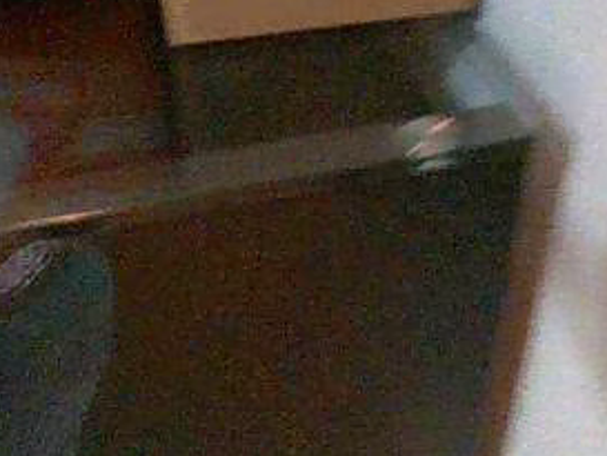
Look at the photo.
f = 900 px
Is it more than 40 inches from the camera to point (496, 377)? no
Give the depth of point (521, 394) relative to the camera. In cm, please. In camera coordinates, point (521, 394) has a depth of 54.7 centimetres.
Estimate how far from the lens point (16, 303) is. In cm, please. The range from the camera to point (16, 303) is 8.1 centimetres.
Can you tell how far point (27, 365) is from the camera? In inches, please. Seen from the camera, point (27, 365) lies at a depth of 3.1 inches.
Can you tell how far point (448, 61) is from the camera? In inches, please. In this image, the depth of point (448, 61) is roughly 17.7 inches.
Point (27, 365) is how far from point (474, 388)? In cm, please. The distance of point (474, 388) from point (27, 365) is about 45.6 centimetres.
